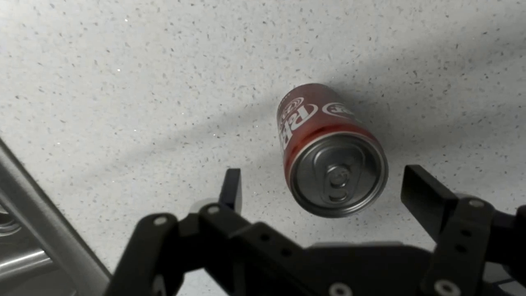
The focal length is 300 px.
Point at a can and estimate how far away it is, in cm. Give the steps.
Pixel: (335, 160)
Edge pixels: (287, 184), (360, 121)
Apparent span = √((360 - 287)² + (184 - 121)²) = 96 px
Physical span ≈ 5.3 cm
Distance from the camera = focal length × physical span / apparent span = 300 × 5.3 / 96 = 16.6 cm
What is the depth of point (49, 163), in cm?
27.0
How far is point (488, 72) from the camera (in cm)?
24.5
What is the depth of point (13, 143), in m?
0.26
